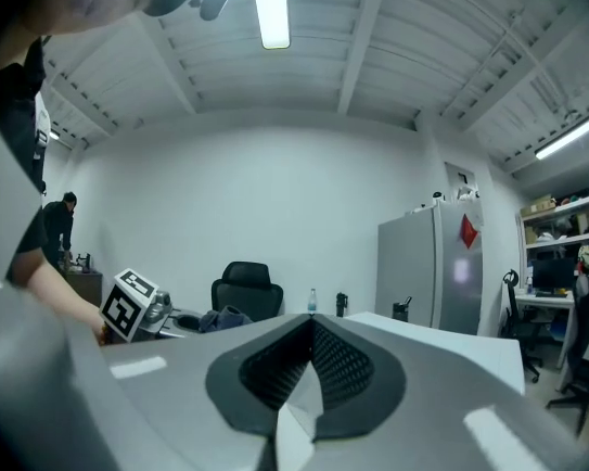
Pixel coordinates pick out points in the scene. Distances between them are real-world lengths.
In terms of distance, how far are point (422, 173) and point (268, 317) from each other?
192.5 centimetres

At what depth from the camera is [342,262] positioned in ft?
4.004

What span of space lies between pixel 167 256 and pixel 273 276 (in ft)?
3.245

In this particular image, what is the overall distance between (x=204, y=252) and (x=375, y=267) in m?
1.400

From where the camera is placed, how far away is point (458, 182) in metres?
1.040

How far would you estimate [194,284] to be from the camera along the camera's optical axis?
48.97 inches

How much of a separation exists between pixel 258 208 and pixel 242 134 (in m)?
0.827

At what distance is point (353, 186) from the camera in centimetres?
131.0

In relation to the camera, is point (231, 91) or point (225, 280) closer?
point (225, 280)

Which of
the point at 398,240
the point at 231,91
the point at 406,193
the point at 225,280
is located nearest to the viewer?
the point at 398,240

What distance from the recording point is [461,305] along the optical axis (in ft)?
1.838

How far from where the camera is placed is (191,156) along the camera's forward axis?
1.441 metres

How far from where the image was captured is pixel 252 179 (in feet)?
4.468

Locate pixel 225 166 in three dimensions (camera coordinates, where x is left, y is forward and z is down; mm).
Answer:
(645, 1398, -623)

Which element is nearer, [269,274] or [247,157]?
[269,274]

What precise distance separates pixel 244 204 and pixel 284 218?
1.177 ft

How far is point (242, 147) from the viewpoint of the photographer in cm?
142.2

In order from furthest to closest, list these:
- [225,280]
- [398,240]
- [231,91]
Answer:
[231,91] > [225,280] > [398,240]

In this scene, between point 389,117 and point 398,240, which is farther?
point 389,117

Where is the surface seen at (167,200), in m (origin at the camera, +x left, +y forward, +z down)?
(1.231, 1.381, -0.330)

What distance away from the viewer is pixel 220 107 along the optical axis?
164.5cm

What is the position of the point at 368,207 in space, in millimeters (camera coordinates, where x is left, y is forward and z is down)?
(-617, 1274, -235)

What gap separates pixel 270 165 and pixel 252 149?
0.267 m
